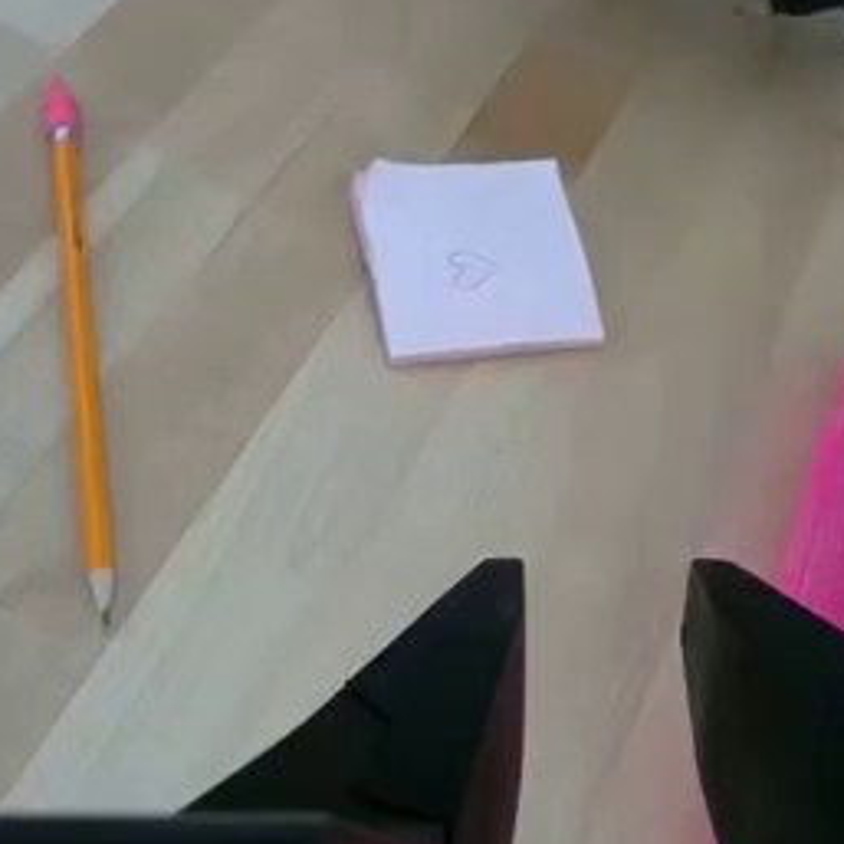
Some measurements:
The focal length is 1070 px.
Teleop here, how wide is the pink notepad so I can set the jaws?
7.5 cm
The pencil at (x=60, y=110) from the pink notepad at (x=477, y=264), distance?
15.5 cm
